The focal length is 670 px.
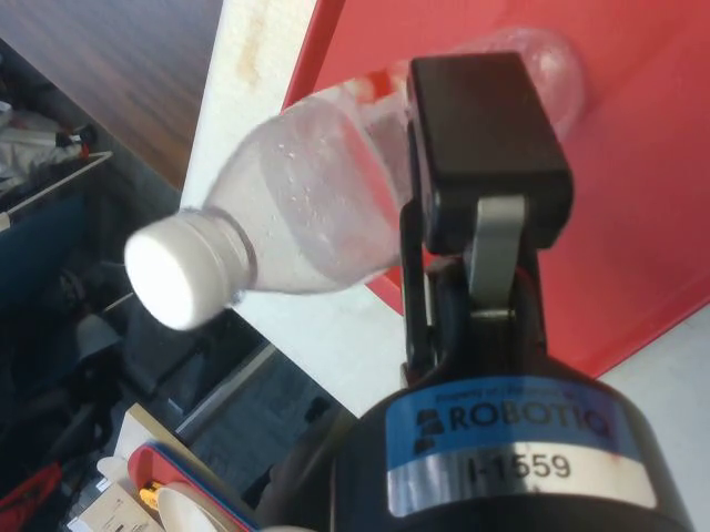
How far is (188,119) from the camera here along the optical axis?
0.556 m

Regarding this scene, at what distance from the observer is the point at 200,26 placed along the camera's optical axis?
475 mm

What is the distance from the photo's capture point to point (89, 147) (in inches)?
85.24

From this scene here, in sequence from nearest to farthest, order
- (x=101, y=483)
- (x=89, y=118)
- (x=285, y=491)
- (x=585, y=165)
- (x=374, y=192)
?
(x=374, y=192) → (x=585, y=165) → (x=101, y=483) → (x=285, y=491) → (x=89, y=118)

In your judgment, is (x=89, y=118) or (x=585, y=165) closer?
(x=585, y=165)

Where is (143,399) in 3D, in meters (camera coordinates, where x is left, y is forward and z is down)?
(0.924, 2.940, 0.528)

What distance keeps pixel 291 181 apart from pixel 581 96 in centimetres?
17.3

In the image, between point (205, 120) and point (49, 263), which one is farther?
point (49, 263)

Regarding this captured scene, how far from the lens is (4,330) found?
2108 mm

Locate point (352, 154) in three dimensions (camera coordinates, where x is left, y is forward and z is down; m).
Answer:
(0.002, 0.227, -0.042)

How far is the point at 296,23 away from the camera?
16.01 inches

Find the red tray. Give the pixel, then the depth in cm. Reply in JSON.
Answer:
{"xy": [655, 165], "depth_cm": 32.9}

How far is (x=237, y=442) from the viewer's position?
2997 mm

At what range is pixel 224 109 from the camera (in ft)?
1.607

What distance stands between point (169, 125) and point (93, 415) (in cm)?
232.6

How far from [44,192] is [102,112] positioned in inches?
63.73

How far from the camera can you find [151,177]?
6.821 ft

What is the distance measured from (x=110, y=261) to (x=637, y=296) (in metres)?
2.447
